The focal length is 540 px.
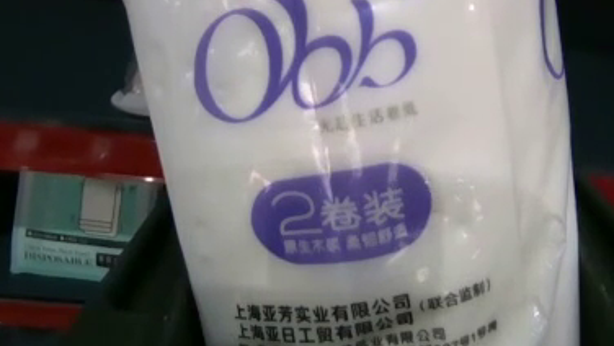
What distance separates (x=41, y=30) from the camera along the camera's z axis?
440 millimetres

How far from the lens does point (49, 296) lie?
0.736m

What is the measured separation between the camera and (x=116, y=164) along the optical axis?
1.302 feet

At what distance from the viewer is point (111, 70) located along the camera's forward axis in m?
0.418

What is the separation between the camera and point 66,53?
0.427m

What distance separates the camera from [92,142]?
0.390 meters

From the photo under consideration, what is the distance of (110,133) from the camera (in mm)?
387

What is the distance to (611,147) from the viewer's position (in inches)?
16.17

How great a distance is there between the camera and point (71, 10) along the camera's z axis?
456mm

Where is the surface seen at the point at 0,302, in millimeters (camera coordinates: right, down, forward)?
(-411, 176, 733)
